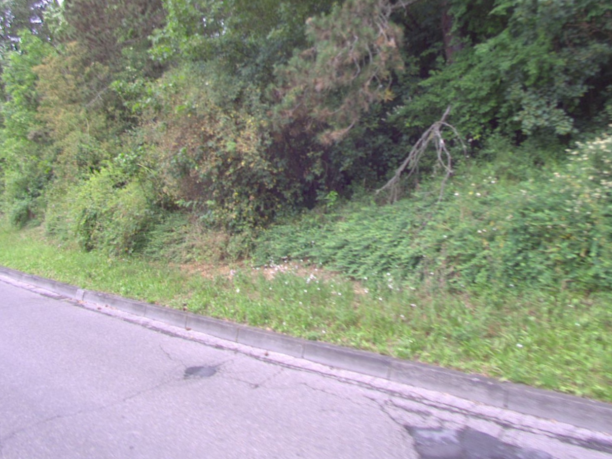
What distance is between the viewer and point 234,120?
27.7ft

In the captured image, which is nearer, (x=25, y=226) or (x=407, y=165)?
(x=407, y=165)

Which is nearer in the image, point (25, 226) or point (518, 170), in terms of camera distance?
point (518, 170)

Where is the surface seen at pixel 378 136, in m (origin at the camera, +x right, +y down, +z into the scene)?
(1.31, -1.64, 9.06)

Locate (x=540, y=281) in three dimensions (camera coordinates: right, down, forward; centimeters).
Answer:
(244, 52, 529)

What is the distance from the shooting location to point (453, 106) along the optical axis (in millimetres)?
7798

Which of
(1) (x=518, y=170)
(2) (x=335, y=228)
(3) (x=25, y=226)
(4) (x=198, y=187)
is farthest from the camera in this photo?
(3) (x=25, y=226)

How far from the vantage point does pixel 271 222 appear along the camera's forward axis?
28.6 ft

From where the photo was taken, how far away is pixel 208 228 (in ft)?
28.9

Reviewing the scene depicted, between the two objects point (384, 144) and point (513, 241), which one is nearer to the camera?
point (513, 241)

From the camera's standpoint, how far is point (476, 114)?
7.83 meters

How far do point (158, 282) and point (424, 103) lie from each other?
16.8 ft

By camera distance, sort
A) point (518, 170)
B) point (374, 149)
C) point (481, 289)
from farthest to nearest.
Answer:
point (374, 149) > point (518, 170) > point (481, 289)

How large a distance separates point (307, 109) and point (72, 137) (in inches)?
376

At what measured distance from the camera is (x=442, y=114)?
26.5 feet

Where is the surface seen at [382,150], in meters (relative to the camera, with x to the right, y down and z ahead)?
(1.33, -1.34, 8.82)

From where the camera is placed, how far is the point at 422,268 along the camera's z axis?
610cm

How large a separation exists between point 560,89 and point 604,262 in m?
2.82

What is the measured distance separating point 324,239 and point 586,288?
367cm

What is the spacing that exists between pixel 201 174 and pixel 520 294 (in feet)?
17.1

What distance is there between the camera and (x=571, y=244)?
527 centimetres

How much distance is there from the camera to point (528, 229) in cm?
547

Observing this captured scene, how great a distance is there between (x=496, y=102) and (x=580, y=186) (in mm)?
2503
